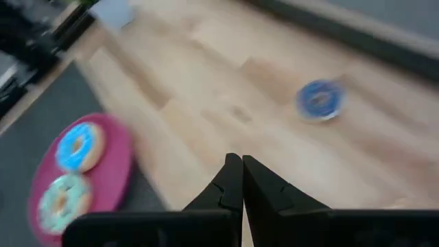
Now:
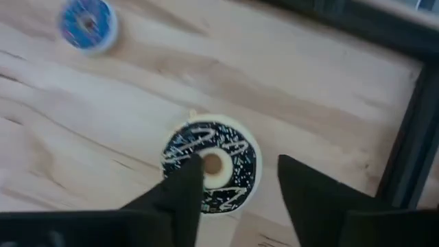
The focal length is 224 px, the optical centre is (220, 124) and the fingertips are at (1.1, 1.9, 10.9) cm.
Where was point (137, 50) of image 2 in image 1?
[350, 128]
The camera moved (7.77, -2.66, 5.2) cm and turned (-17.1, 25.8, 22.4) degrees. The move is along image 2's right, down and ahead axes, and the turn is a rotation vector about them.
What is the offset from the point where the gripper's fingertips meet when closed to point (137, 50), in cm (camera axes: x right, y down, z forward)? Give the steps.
In image 1: (350, 128)
Lens distortion: small
Corrected for the turn = (350, 128) rotated by (17.1, -25.8, -22.4) degrees = (223, 36)
Parallax in x = 223 - 137 = 86 px
Pixels from centre = 223 - 220 = 3 px
Depth = (focal length * move right - pixels from centre * move ahead) / parallax = (224 * 7.77 - 3 * 5.2) / 86 = (1740.48 - 15.6) / 86 = 1724.88 / 86 = 20.1 cm
Right of the camera = (x - centre x) * depth / focal length = (137 - 220) * 20.1 / 224 = -7.4 cm
Down from the camera = (y - centre y) * depth / focal length = (50 - 124) * 20.1 / 224 = -6.6 cm
Offset = (right, down, depth) - fingertips = (-7.4, -6.6, 20.1) - (1.1, 1.9, 10.9) = (-8.5, -8.5, 9.2) cm
Would closing now pinch that exact spot? no
